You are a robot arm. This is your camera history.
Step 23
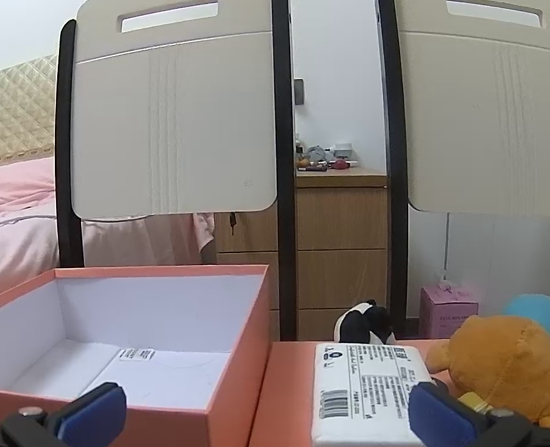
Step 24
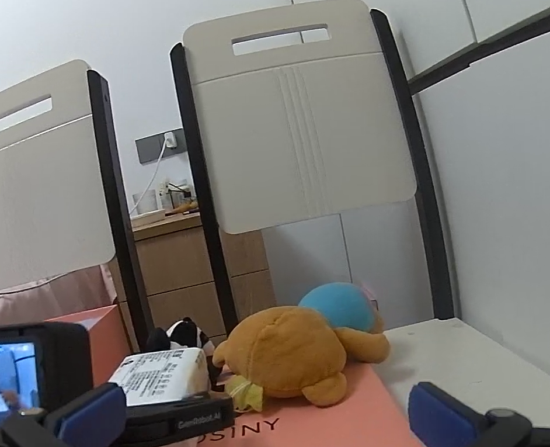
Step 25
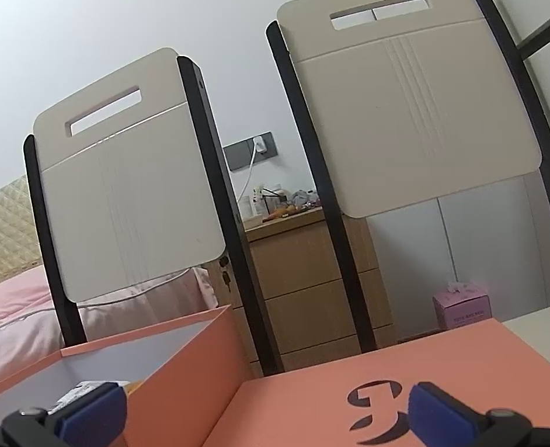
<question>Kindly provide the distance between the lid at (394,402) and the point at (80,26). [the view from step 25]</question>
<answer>179.4 cm.</answer>
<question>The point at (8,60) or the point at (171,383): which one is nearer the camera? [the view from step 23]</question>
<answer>The point at (171,383).</answer>
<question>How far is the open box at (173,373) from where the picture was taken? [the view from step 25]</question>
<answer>33.7 cm.</answer>
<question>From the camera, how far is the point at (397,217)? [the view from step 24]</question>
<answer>89.9 cm.</answer>
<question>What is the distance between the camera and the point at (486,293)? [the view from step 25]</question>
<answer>109.6 cm.</answer>
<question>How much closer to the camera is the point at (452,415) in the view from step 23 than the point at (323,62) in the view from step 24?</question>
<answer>53.7 cm.</answer>
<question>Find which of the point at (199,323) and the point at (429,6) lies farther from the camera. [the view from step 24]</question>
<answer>The point at (199,323).</answer>
